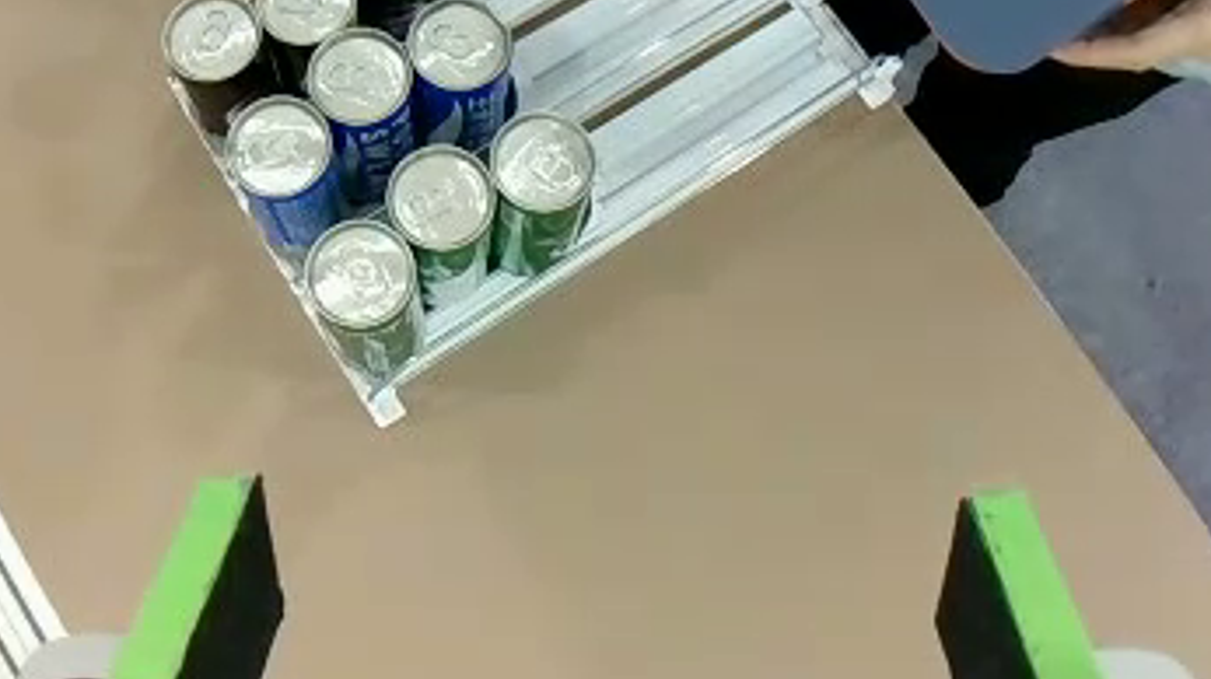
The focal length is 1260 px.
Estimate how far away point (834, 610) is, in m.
0.678
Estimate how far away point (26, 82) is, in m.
0.742
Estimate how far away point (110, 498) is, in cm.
66.4
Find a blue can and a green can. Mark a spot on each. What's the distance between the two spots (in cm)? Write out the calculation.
Blue can: at (285, 166), depth ≈ 59.0 cm
Green can: at (540, 159), depth ≈ 60.4 cm
Offset in the image plane ≈ 12.2 cm
Depth offset = 60.4 - 59.0 = 1.4 cm
Straight-line distance = √(offset in the image plane² + depth offset²) = √(12.2² + 1.4²) = 12.3 cm
